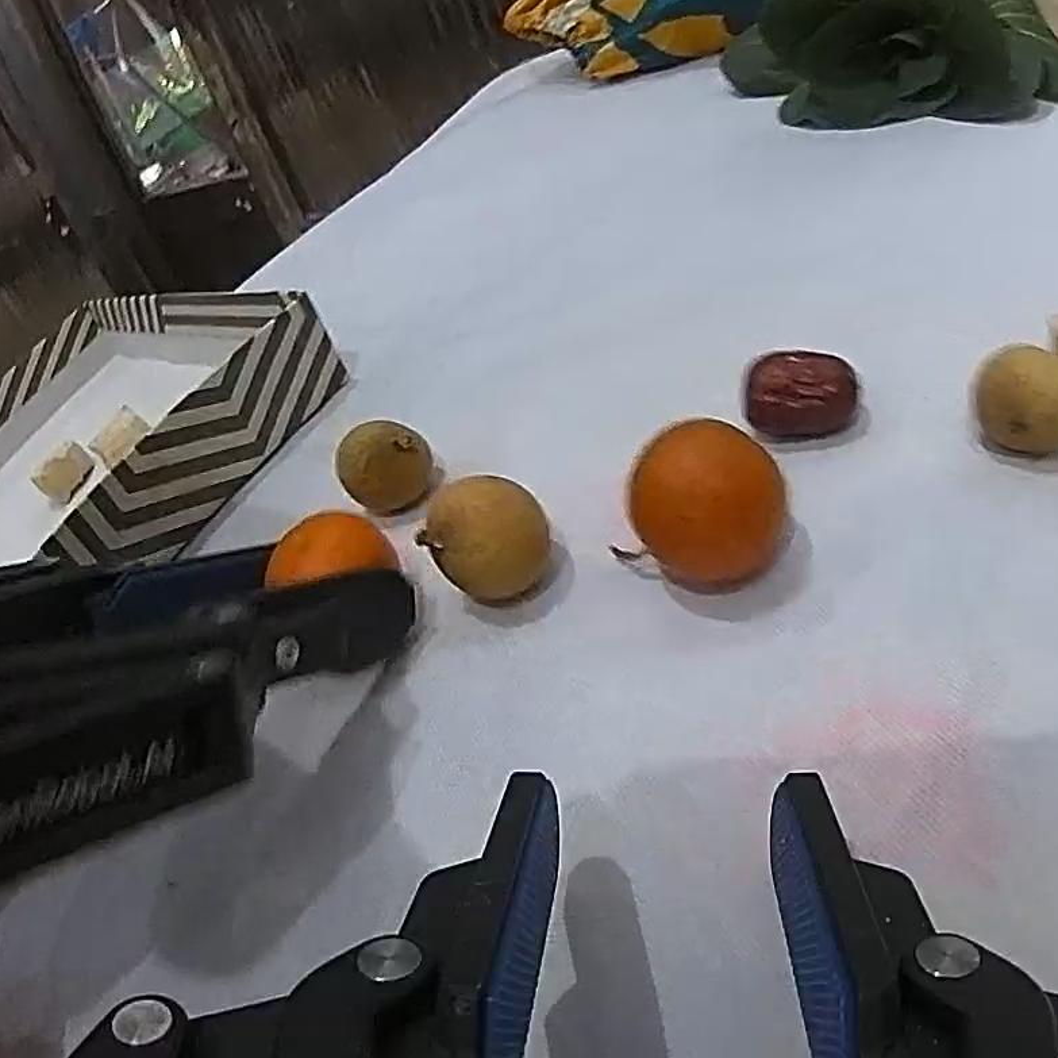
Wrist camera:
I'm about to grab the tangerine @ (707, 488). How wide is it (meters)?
Around 0.03 meters across.
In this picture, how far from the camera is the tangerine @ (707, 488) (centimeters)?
15 centimeters or so.
